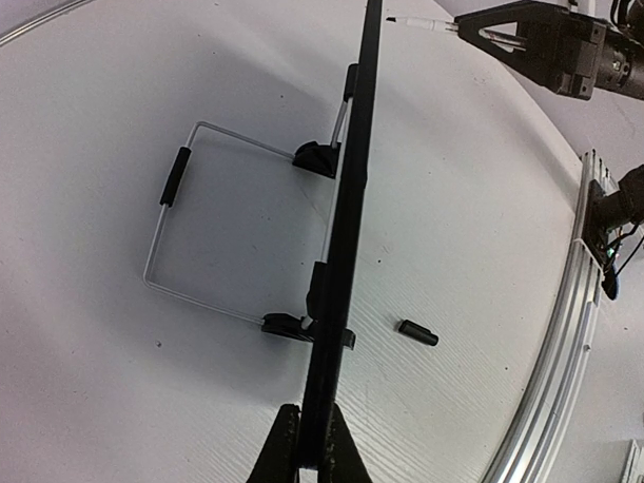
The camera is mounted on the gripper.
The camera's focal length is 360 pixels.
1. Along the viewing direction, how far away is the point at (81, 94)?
27.4 cm.
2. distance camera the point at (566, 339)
40.2 cm.
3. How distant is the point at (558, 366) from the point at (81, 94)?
62.9 cm.
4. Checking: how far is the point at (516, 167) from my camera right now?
49.4 cm.
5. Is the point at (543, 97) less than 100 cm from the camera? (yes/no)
Yes.
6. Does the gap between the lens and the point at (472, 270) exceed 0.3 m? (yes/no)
Yes.
